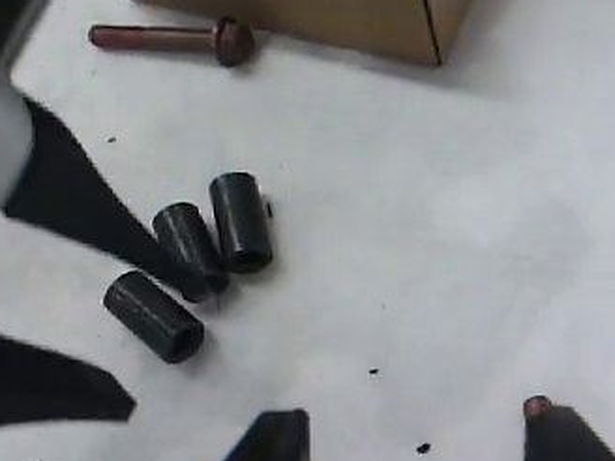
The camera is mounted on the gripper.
Input: Locate the cardboard box and estimate the distance from the camera (inches). (Use "N/A" if it's out of view.)
Output: (417,4), 13.0 in
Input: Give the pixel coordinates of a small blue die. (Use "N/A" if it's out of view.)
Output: N/A
